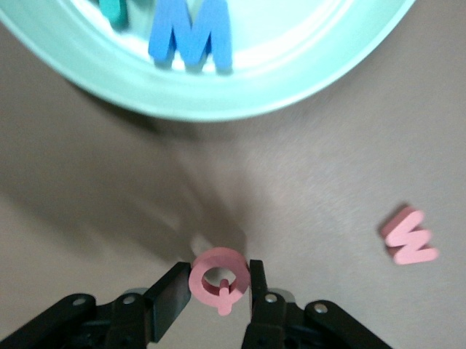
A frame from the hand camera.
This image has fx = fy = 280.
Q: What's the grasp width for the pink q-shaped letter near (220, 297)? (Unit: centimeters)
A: 3.1 centimetres.
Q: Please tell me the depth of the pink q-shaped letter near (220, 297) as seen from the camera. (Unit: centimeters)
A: 14.8 centimetres.
